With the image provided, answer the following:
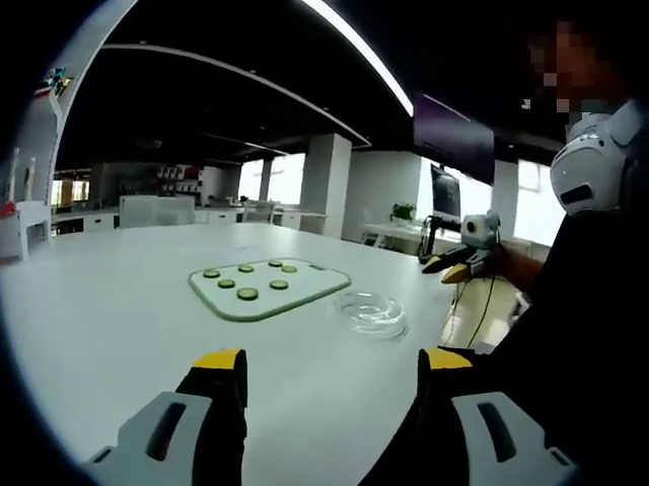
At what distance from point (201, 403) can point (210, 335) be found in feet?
0.582

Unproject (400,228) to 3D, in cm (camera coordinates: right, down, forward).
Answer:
(82.7, -22.5, 250.5)

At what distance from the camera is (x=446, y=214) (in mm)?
909

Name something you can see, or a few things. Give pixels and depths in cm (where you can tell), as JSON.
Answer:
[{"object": "broad white table", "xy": [100, 304]}, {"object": "pale green-rimmed rectangular cutting board", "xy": [305, 288], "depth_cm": 36.8}]

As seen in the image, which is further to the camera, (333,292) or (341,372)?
(333,292)

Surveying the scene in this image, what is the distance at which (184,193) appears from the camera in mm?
4700

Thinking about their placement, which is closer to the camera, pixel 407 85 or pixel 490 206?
pixel 407 85

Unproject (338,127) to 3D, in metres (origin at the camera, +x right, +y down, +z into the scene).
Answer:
(0.141, -2.604, 4.148)

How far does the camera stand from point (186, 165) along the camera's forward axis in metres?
4.588

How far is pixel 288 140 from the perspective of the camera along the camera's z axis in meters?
5.005

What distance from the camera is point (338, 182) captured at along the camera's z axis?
4744mm

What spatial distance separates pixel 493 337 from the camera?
58.95 inches

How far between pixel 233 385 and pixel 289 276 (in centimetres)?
35.0

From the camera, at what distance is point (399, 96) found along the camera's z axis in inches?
89.29

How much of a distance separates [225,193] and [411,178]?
5048 millimetres

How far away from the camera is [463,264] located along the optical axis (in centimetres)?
33.7

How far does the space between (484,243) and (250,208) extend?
2.960m

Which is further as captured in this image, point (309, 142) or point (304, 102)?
point (309, 142)
